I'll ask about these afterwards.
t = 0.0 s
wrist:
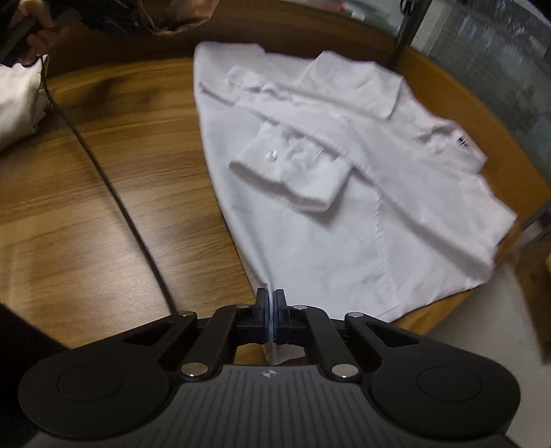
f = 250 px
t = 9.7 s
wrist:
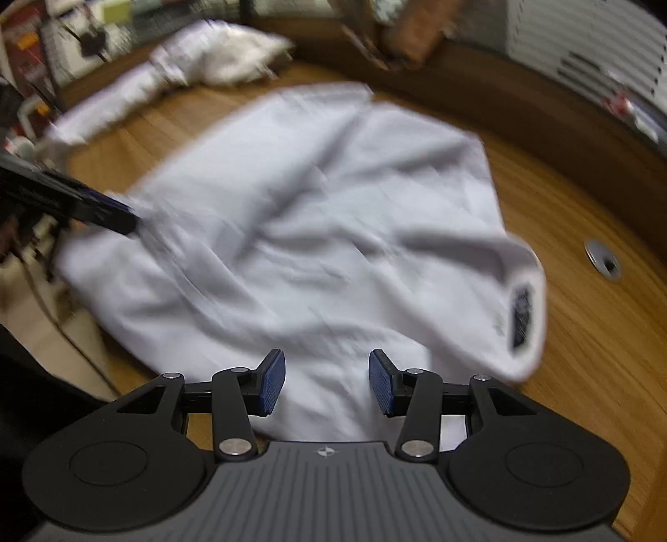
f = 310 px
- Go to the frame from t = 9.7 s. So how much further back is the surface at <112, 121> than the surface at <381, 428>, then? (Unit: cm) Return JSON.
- {"answer_cm": 33.8}
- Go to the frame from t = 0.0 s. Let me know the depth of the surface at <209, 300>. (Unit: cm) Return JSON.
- {"answer_cm": 20.7}
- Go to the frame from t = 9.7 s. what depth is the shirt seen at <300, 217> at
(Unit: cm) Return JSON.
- {"answer_cm": 28.8}
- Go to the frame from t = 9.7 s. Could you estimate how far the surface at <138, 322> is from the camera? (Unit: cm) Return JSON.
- {"answer_cm": 21.3}
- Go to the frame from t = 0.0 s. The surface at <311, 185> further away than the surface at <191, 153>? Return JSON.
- {"answer": false}
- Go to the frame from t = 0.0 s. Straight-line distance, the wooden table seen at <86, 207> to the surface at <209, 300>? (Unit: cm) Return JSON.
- {"answer_cm": 16.5}
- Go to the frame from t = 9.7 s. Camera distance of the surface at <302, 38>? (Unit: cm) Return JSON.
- {"answer_cm": 60.8}
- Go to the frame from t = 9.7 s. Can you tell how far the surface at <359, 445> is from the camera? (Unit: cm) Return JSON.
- {"answer_cm": 6.1}
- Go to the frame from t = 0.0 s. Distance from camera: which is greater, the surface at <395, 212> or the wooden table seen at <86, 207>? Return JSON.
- {"answer": "surface at <395, 212>"}
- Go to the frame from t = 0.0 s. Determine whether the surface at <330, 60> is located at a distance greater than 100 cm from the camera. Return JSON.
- {"answer": false}
